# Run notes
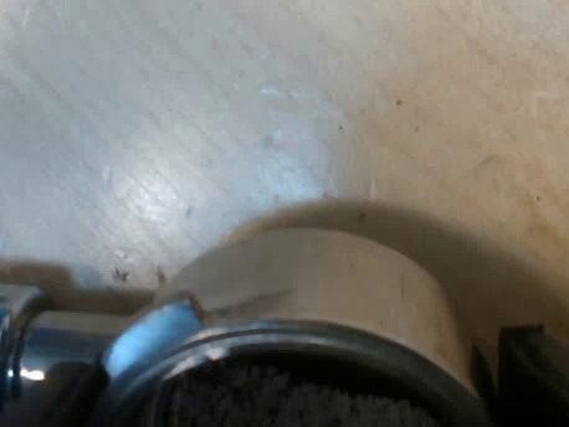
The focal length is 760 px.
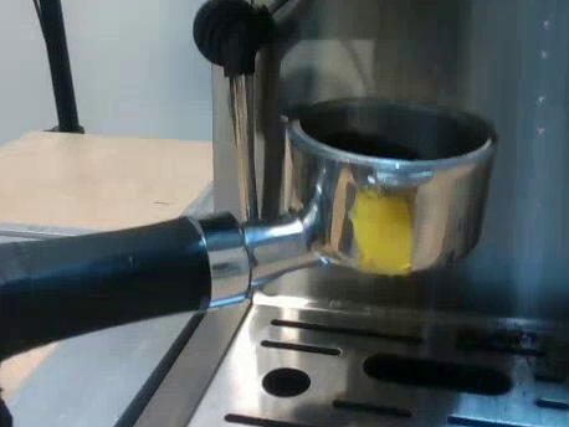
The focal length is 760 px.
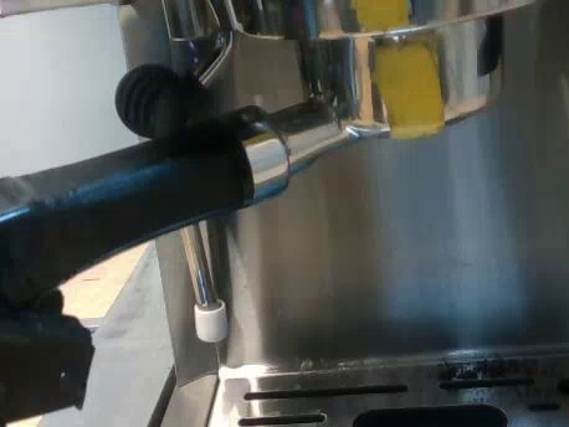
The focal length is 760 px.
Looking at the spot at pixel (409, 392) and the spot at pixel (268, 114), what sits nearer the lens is the spot at pixel (268, 114).
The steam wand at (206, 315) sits 31.0 cm from the camera.
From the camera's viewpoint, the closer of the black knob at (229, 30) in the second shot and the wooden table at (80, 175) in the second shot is the black knob.
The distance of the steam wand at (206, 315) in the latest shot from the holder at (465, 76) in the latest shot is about 14.9 cm.
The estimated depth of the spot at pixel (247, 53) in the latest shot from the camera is 28.0 cm.
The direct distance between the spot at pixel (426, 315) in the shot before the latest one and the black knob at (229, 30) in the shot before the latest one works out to 14.9 cm.
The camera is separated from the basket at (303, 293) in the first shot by 9.7 cm.
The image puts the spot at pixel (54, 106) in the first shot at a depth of 13.5 cm.
